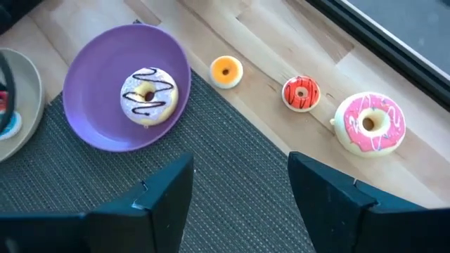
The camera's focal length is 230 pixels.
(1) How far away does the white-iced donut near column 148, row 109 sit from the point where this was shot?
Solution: 0.31 m
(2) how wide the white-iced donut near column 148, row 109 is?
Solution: 0.08 m
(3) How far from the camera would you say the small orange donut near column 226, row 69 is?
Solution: 0.33 m
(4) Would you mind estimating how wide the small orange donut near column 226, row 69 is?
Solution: 0.05 m
